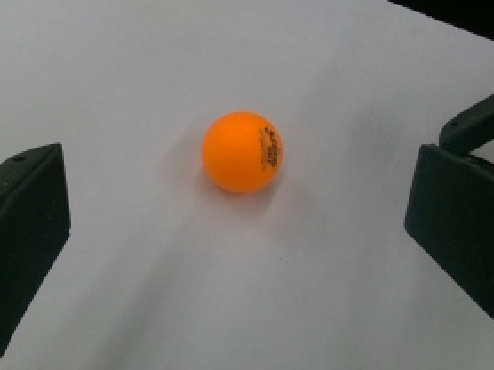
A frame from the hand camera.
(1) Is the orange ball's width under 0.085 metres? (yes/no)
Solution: Yes.
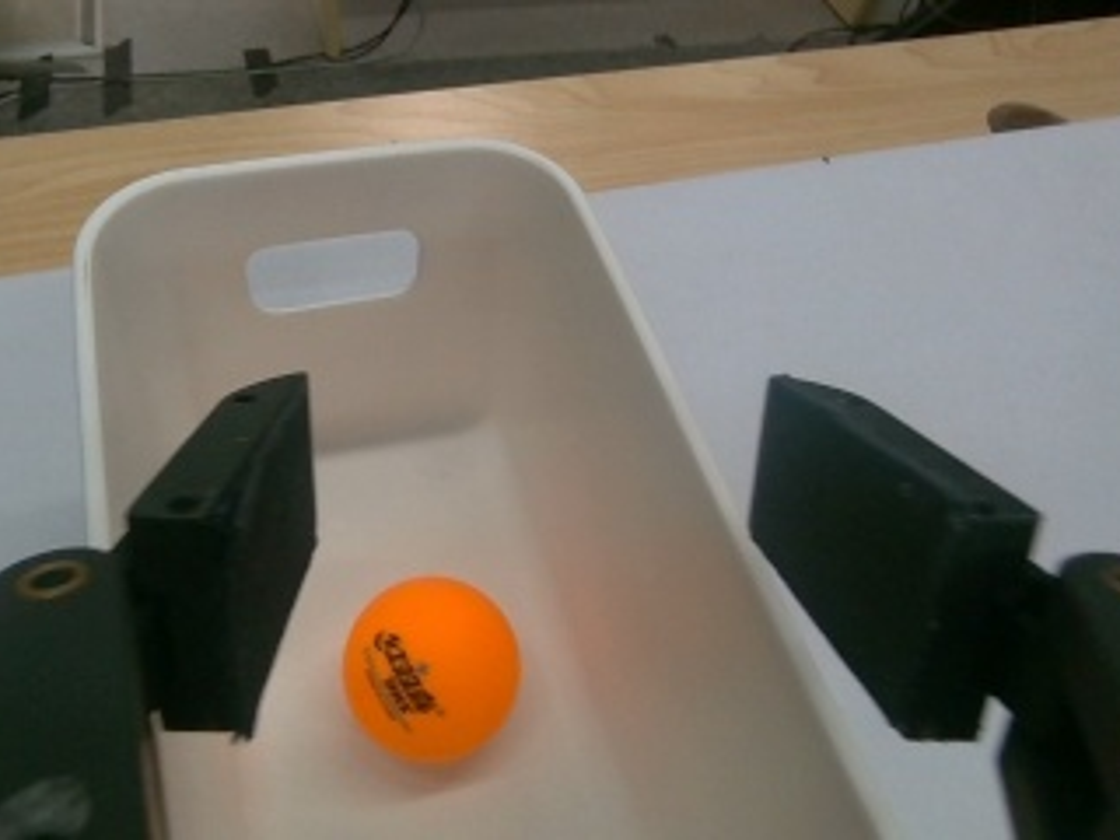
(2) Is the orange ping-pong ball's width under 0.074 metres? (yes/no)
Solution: Yes.
